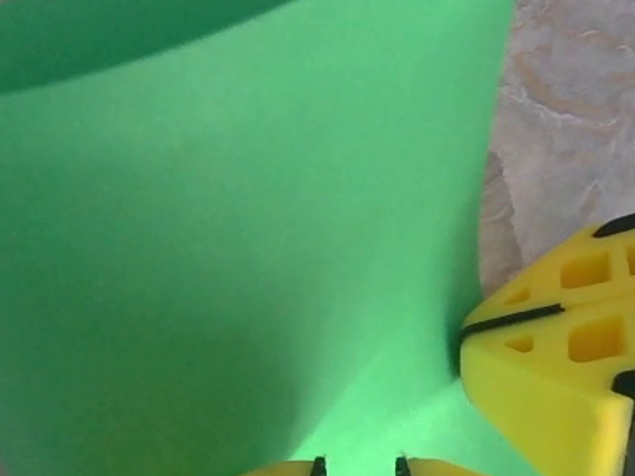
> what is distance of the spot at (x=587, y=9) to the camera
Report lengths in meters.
It's roughly 0.151 m from the lens.
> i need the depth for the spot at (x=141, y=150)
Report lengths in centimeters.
The depth is 7.7 cm.
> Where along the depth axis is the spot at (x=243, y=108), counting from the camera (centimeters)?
Close to 8.5 cm.
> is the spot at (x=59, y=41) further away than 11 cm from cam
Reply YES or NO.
NO.
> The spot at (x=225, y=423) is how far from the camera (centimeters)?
It's about 9.2 cm away.
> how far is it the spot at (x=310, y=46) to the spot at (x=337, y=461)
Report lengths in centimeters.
Best guess: 7.1 cm.
